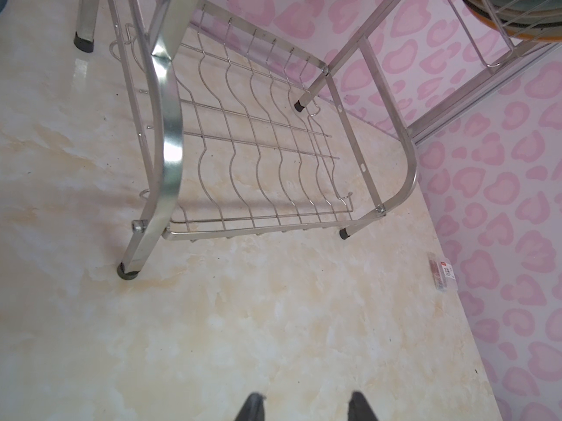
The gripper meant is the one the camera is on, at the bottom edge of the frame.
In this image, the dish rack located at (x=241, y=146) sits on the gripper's left.
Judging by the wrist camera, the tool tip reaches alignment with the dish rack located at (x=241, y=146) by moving up.
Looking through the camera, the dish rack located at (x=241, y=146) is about 39.2 centimeters away.
